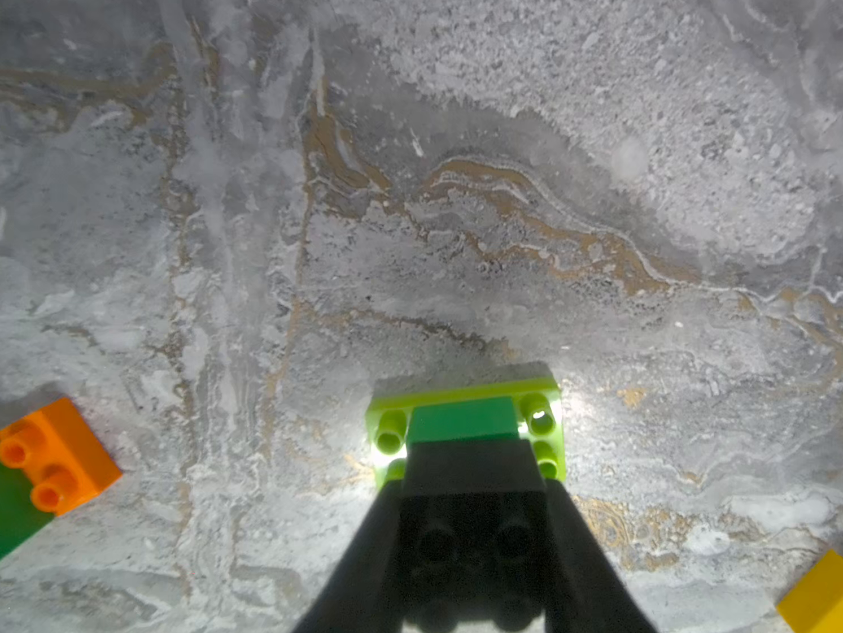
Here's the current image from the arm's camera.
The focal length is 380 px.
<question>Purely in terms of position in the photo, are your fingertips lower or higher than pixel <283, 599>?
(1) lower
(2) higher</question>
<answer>(2)</answer>
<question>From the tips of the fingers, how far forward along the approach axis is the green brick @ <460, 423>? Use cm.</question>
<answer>1.6 centimetres</answer>
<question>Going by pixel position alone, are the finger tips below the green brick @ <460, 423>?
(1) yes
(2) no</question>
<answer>(1)</answer>
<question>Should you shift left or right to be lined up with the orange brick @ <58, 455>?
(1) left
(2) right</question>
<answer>(1)</answer>
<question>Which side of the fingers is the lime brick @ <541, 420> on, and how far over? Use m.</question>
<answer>right by 0.020 metres</answer>
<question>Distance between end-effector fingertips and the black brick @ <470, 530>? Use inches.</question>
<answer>0.6 inches</answer>
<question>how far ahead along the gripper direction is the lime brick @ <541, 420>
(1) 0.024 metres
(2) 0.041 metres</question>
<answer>(1)</answer>
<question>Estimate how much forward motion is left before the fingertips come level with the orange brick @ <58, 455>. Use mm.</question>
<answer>20 millimetres</answer>
